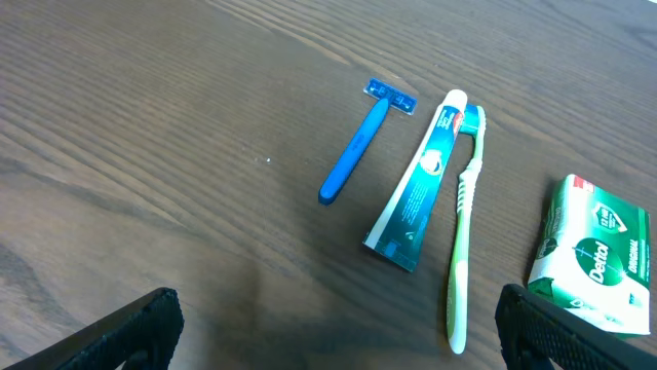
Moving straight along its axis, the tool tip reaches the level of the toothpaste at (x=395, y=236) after 9 cm.
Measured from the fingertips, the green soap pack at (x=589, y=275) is 17 cm away.
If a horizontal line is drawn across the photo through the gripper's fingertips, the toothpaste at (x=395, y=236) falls above it.
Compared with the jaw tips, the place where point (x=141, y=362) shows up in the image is lower.
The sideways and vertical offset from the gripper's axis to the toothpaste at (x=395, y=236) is 4 cm right and 4 cm down.
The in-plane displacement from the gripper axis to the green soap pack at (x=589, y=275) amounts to 14 cm right and 5 cm down.
